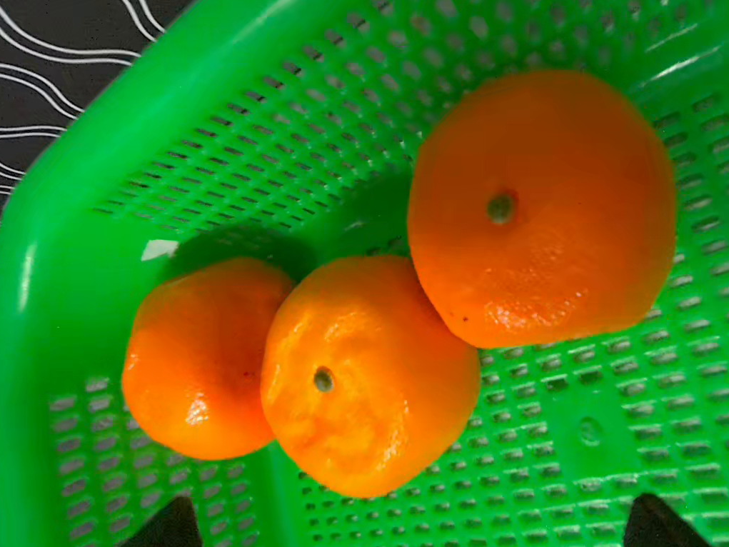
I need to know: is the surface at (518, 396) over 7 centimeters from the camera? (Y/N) Y
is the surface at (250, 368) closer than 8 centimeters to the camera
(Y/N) N
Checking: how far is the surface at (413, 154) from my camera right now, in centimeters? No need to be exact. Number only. 17
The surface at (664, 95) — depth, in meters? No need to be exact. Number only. 0.14
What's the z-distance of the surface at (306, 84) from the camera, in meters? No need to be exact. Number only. 0.14
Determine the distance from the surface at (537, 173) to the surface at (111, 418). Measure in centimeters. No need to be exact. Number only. 19
